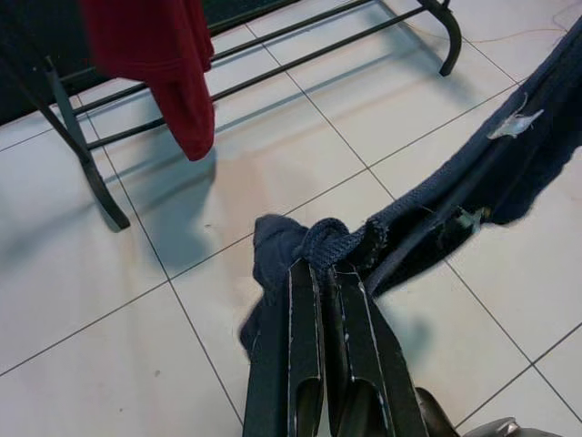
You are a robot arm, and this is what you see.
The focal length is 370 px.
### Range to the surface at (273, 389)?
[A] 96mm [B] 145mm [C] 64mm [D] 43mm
C

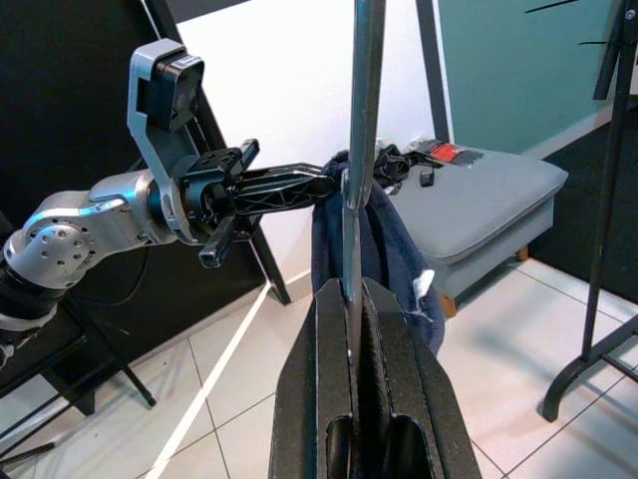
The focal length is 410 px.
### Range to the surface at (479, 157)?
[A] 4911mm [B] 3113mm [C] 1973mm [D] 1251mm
D

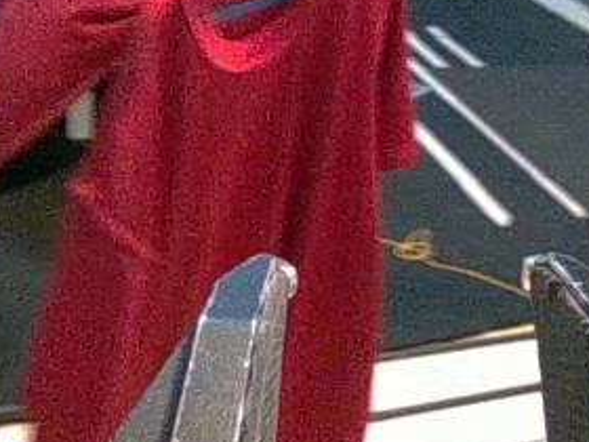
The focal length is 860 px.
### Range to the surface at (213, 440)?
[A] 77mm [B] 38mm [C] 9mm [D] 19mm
A

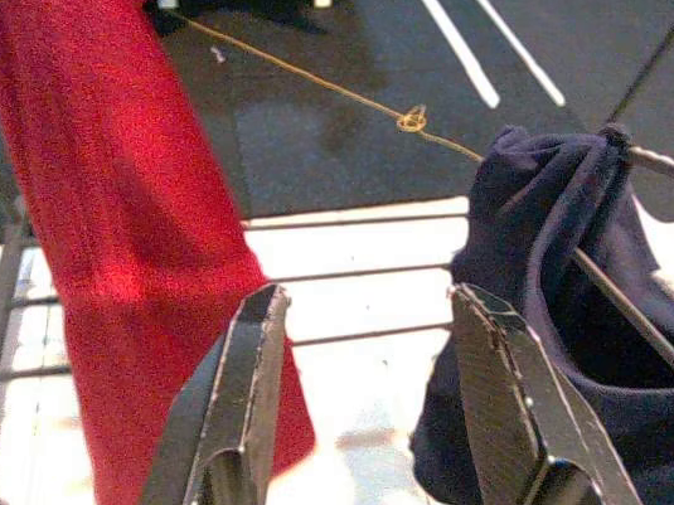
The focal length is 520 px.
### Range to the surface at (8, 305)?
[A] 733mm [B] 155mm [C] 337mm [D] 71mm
A

